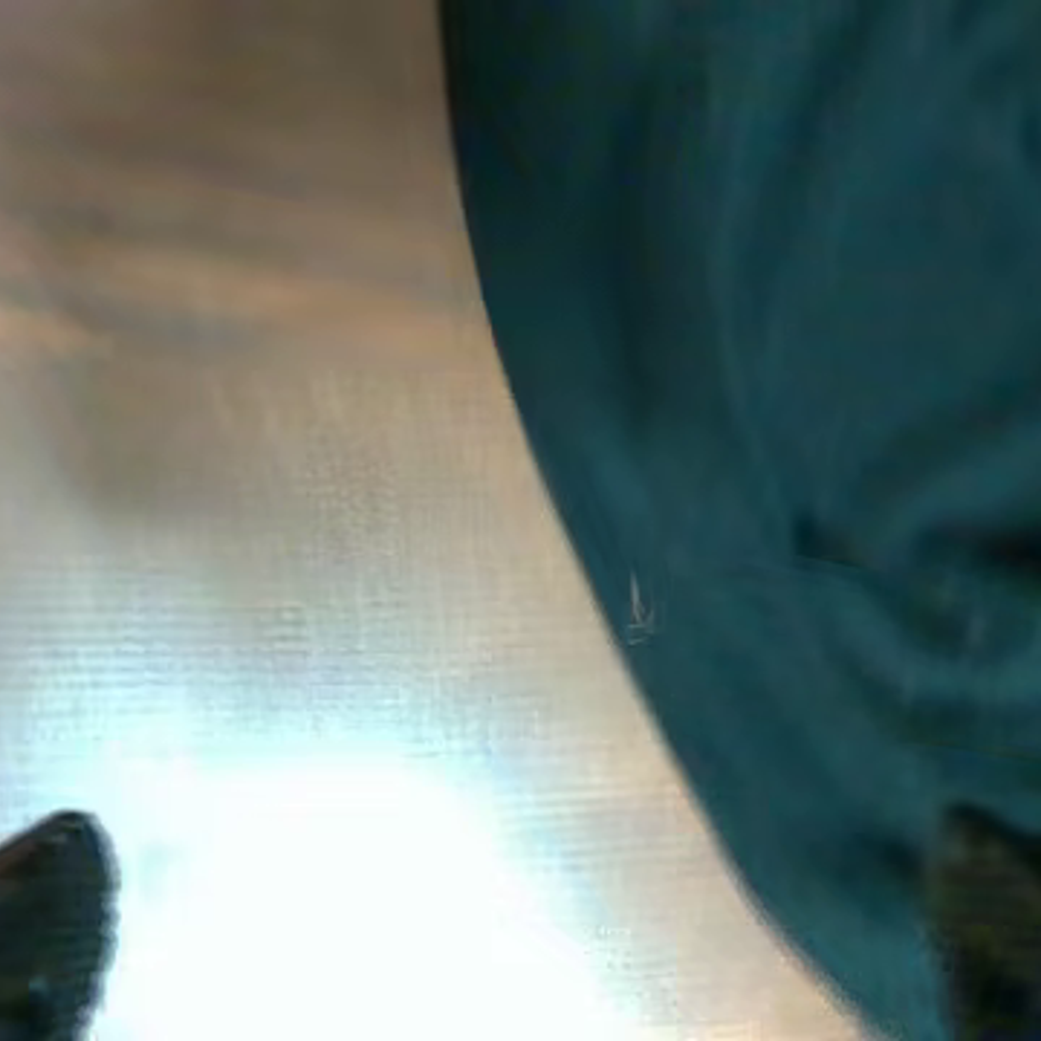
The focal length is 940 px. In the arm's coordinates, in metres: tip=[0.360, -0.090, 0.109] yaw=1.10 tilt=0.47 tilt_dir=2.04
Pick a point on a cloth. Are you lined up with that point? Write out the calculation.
Cloth: at (949, 261)
Where the gripper would land: (341, 629)
Offset right in the picture ≈ 0.155 m
Offset up in the picture ≈ 0.089 m
Picture right, in the arm's axes = (cos(yaw), sin(yaw)) = (cos(1.10), sin(1.10)) = (0.454, 0.891)
Picture up, in the arm's axes = (-sin(yaw), cos(yaw)) = (-0.891, 0.454)
Move = offset right × picture right + offset up × picture up = 0.155 × (0.454, 0.891) + 0.089 × (-0.891, 0.454) = (-0.009, 0.179) m
Goal = tip + move = (0.360, -0.090) + (-0.009, 0.179) = (0.351, 0.089) m
Length of the move = √((-0.009)² + 0.179²) = 0.179 m
Lined up (within 0.02 m)? 0.179 ≥ 0.02, so no
